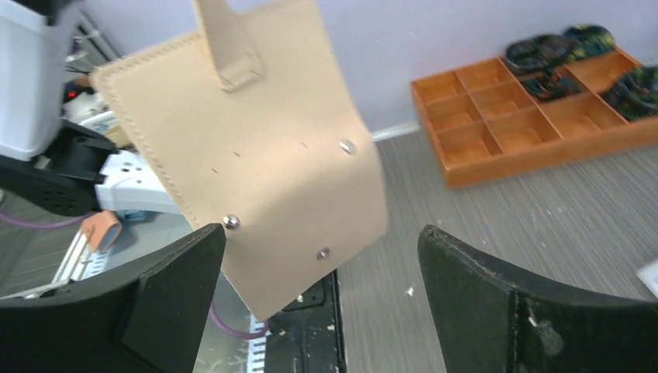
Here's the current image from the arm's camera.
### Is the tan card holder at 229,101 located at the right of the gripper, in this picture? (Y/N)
N.

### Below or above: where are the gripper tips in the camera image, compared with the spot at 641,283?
Above.

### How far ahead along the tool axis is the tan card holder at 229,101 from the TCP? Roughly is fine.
About 2 inches.

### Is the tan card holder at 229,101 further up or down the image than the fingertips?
Up.

